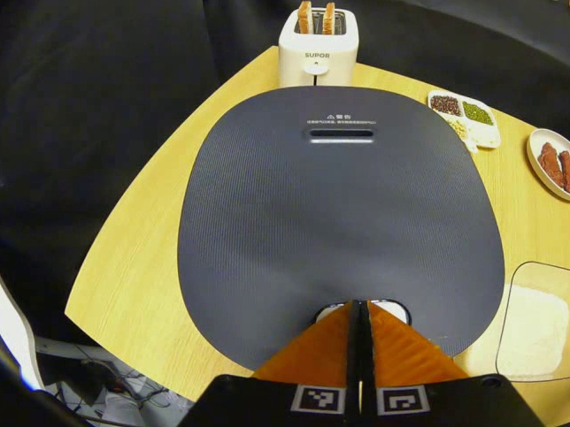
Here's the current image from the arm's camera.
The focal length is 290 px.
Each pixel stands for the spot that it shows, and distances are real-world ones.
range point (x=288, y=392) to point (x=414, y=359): 48 mm.
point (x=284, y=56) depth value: 341 mm.
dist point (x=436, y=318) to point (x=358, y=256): 58 mm.
